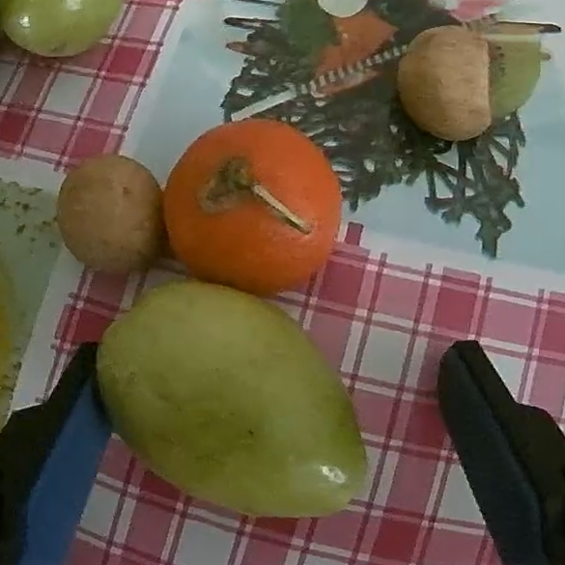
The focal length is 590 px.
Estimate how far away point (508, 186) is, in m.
0.13
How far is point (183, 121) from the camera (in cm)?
14.7
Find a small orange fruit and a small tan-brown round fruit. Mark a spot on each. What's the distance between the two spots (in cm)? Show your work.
Small orange fruit: pixel (253, 195), depth ≈ 10.7 cm
Small tan-brown round fruit: pixel (108, 200), depth ≈ 11.9 cm
Offset across the image ≈ 3.0 cm
Depth offset = 11.9 - 10.7 = 1.2 cm
Distance = √(offset across the image² + depth offset²) = √(3.0² + 1.2²) = 3.2 cm
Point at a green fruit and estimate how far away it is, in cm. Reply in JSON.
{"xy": [215, 387], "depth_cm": 9.3}
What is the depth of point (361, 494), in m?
0.11
